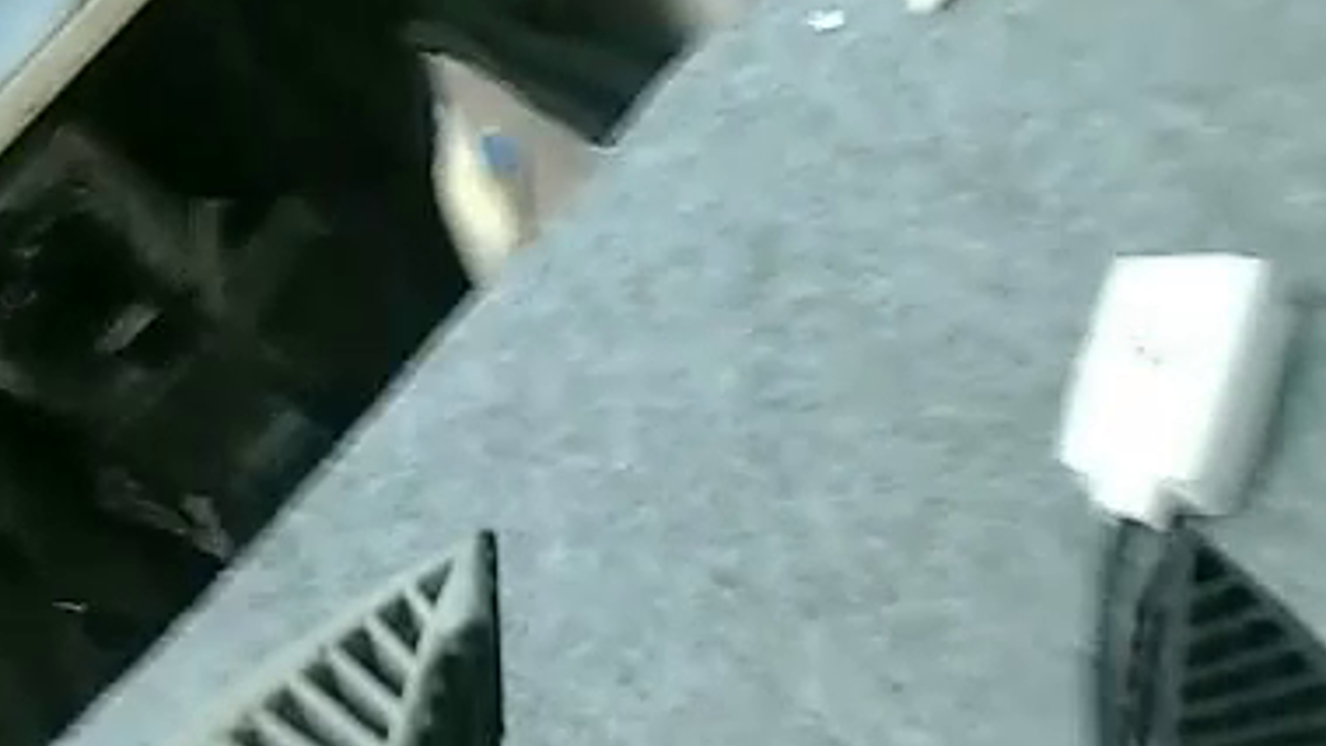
### For horizontal centring in the photo, must the white block near (1180, 387) travel left or right?
[A] left
[B] right
A

### With the gripper camera view in mind, would the white block near (1180, 387) be narrower than 0.88 inches?
[A] No
[B] Yes
A

